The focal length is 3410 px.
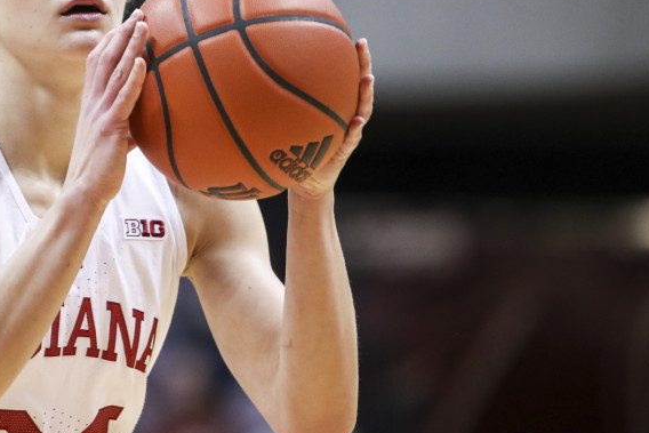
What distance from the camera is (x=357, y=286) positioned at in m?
32.5

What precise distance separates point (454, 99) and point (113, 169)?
22.4 meters

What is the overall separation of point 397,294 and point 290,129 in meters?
27.8

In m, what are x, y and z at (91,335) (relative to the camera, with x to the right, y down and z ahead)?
(-0.41, 0.21, 5.96)

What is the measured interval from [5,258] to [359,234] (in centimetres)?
2965

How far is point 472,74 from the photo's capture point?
2641 centimetres

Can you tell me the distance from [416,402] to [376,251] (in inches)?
359

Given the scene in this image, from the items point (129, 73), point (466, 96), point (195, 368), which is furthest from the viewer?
point (466, 96)

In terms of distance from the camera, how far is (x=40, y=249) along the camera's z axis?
5224mm

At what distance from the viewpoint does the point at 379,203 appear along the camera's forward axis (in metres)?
34.9

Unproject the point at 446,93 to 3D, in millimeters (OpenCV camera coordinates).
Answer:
(970, -984, 27239)

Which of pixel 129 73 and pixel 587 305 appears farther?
pixel 587 305

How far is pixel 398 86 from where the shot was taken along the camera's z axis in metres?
27.1

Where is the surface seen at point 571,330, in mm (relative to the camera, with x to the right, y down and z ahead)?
(2110, 974, 29241)

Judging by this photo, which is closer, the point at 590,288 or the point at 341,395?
the point at 341,395

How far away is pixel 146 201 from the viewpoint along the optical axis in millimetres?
6356

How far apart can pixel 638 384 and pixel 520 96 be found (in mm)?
2500

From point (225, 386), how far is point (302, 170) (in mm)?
18546

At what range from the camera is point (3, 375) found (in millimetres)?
5195

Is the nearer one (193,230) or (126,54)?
(126,54)

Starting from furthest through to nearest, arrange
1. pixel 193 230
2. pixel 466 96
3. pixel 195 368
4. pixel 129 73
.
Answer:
1. pixel 466 96
2. pixel 195 368
3. pixel 193 230
4. pixel 129 73

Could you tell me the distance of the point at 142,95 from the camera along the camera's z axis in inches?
220

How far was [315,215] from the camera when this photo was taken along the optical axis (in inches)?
234
